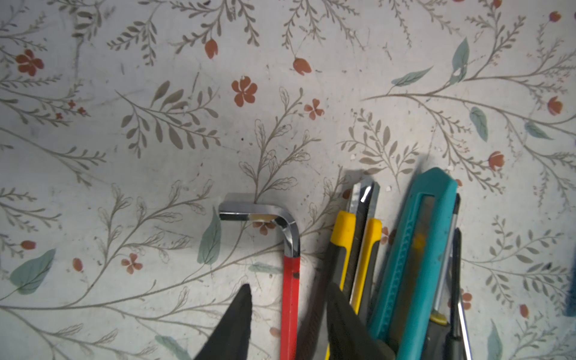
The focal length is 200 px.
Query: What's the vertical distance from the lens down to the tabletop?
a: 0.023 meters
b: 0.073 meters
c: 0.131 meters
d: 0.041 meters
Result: c
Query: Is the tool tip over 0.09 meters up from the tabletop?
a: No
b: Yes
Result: a
